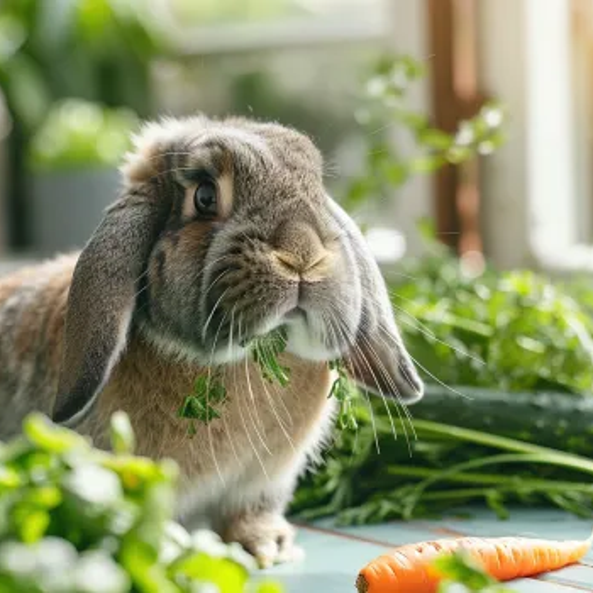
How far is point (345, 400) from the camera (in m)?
0.741
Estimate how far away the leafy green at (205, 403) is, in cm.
71.3
